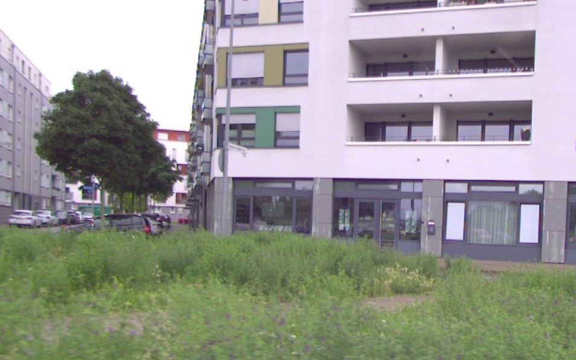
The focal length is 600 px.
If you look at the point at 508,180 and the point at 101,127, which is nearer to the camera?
the point at 508,180

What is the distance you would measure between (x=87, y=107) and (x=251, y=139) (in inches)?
297

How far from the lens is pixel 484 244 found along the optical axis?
24.6 m

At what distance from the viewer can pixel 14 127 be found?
6812 cm

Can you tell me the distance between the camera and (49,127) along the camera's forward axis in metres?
30.3

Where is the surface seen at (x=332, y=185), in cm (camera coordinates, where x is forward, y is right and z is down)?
(2746, 210, 26)

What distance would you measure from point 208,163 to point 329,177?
10.1 meters

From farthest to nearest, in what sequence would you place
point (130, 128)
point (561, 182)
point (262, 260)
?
1. point (130, 128)
2. point (561, 182)
3. point (262, 260)

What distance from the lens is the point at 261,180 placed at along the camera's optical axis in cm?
2894

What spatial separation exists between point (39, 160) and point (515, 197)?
22096 mm

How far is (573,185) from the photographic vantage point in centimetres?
2335

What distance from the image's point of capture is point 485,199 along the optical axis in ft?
81.1

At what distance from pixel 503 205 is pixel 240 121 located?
12934 mm

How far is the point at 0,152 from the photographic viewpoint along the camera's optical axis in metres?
62.8

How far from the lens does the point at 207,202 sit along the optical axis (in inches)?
1442

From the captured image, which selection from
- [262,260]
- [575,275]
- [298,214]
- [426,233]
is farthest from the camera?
[298,214]

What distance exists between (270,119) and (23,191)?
5135 centimetres

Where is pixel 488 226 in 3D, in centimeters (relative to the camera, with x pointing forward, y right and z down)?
(2479, 863, 187)

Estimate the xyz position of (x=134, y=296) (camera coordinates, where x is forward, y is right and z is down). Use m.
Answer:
(9.79, -2.39, 1.79)

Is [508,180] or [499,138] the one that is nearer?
[508,180]

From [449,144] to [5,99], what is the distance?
52.6 meters

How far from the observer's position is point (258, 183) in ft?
95.5
